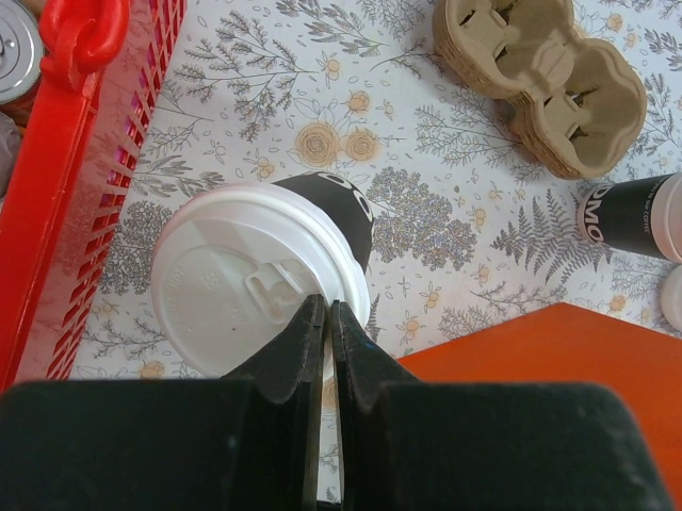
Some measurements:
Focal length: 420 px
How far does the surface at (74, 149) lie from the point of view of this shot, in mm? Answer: approximately 127 mm
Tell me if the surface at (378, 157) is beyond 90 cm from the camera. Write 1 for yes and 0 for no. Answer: 0
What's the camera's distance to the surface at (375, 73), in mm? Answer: approximately 380 mm
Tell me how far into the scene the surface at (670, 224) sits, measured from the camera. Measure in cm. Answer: approximately 34.1 cm
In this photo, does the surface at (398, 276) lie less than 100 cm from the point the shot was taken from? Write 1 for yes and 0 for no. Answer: 1
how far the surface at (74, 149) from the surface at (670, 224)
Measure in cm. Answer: approximately 41.8 cm
